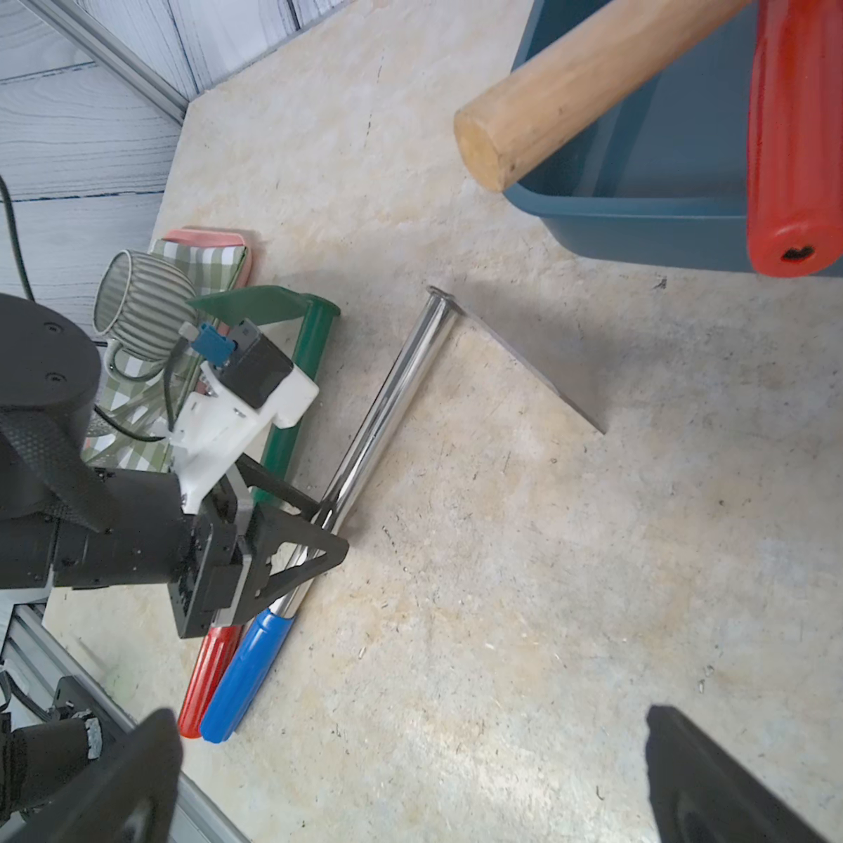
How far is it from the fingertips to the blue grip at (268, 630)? My estimate: 0.263 m.
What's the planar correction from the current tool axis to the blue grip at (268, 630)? Shift 0.104 m to the left and 0.165 m down.
